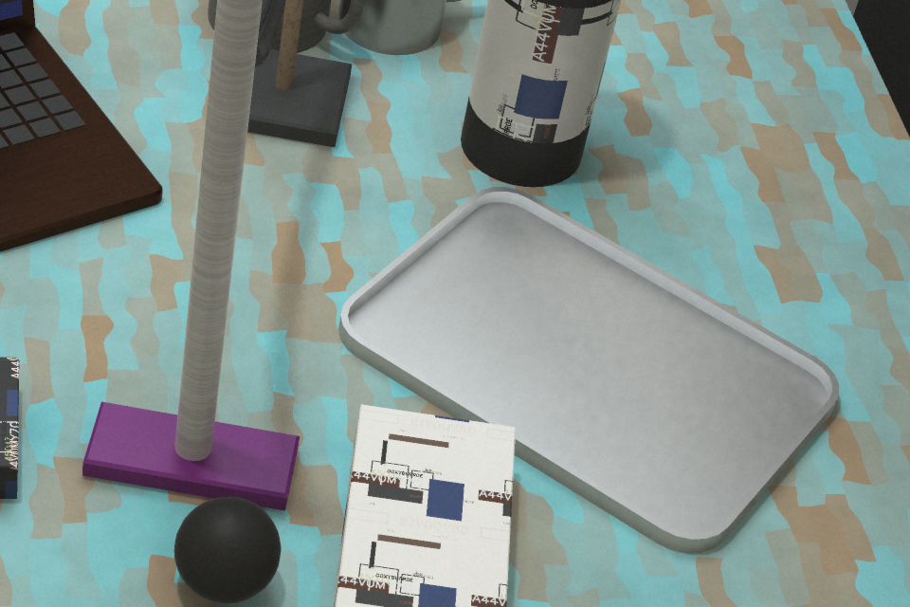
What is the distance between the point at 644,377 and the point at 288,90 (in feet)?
1.120

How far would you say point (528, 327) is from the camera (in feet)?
4.734

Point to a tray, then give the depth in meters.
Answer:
(592, 365), 1.426 meters

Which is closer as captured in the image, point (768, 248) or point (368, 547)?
point (368, 547)

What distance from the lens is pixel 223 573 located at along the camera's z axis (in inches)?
47.54

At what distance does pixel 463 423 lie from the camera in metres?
1.321

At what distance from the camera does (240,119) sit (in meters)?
1.126

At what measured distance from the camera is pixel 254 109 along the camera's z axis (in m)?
1.544

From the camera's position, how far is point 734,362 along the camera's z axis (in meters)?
1.448

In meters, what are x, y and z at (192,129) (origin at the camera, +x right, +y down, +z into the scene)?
(-0.183, -0.121, 1.541)

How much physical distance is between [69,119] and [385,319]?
26.9cm

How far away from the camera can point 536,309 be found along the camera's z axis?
145.7cm

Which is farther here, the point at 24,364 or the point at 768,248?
the point at 768,248

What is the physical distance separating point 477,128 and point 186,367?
1.214 feet

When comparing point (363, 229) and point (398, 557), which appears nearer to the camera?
point (398, 557)

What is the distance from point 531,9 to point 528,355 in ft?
0.748

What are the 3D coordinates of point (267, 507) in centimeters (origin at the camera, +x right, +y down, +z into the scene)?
(-11.0, 12.0, 130.2)

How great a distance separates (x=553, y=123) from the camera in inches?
59.61
